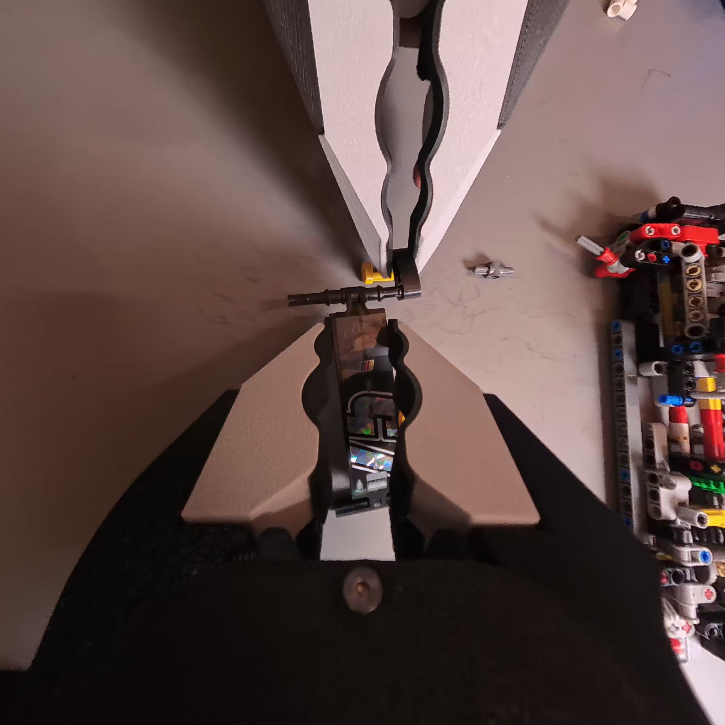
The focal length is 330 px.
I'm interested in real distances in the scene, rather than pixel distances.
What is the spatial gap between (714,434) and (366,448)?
0.572ft

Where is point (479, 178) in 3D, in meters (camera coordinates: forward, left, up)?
(0.190, -0.067, 0.107)

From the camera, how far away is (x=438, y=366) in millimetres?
104

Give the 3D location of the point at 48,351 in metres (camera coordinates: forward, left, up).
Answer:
(0.149, 0.139, 0.005)

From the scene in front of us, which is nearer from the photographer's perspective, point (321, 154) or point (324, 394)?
point (324, 394)

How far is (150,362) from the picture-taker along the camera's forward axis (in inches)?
6.09

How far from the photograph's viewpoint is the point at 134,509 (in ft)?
0.21

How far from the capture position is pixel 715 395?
141 millimetres

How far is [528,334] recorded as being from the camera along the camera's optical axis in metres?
0.18

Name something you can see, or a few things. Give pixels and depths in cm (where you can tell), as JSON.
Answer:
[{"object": "chassis", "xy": [699, 409]}, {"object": "yellow pin", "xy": [373, 273]}, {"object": "black panel", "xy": [361, 405], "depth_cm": 13.8}]

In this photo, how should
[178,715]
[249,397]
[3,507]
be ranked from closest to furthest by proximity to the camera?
1. [178,715]
2. [249,397]
3. [3,507]

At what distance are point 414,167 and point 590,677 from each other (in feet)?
0.63

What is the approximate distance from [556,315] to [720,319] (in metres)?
0.06

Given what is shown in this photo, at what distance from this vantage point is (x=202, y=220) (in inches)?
6.46

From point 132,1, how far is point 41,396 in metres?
0.20

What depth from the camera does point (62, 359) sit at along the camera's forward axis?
0.490ft

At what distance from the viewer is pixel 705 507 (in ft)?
0.55

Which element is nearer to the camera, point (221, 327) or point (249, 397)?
point (249, 397)
